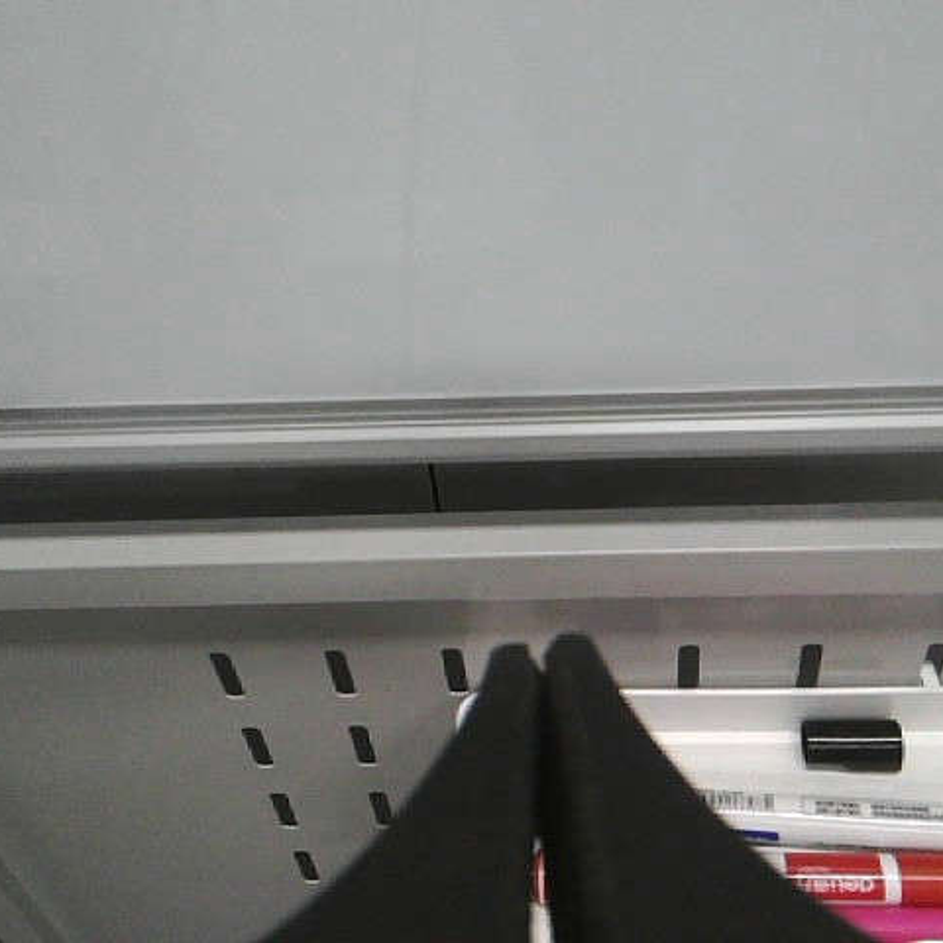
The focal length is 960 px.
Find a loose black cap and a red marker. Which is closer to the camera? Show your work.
Loose black cap: at (851, 743), depth ≈ 32.7 cm
Red marker: at (892, 877), depth ≈ 28.7 cm
Compare the depths: 28.7 < 32.7
Closer to the camera: red marker
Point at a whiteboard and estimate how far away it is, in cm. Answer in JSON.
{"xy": [501, 195], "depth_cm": 22.5}
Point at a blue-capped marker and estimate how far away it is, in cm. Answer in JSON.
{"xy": [892, 824], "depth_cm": 30.1}
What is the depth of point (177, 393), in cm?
26.0
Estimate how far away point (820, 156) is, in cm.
21.9
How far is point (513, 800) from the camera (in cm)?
7.9
